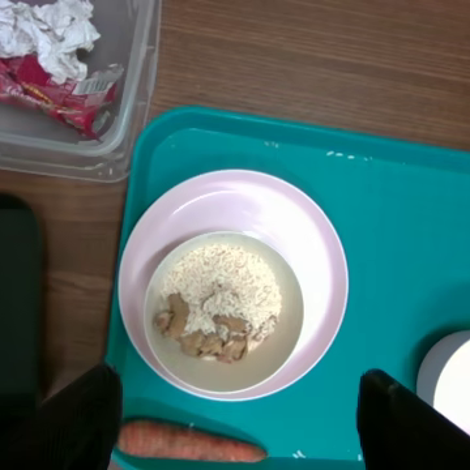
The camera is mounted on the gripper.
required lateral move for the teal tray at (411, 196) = Right
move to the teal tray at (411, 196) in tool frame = Right by 16 cm, then down by 7 cm, then forward by 29 cm
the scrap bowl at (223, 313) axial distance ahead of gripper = 20 cm
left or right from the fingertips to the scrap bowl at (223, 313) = Left
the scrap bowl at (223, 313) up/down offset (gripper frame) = Down by 13 cm
